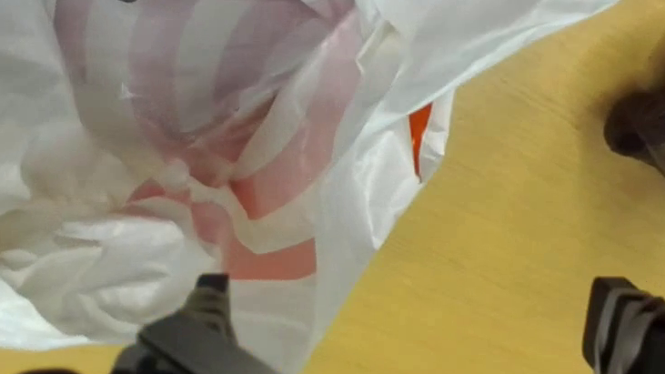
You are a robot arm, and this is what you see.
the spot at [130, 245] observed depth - 267 millimeters
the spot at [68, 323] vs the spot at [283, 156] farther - the spot at [283, 156]
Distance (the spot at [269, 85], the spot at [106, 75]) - 82 millimeters
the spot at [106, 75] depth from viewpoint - 332 millimeters
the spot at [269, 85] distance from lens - 336 millimeters
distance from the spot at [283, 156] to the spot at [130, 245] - 88 millimeters
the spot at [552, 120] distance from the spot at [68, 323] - 275 millimeters
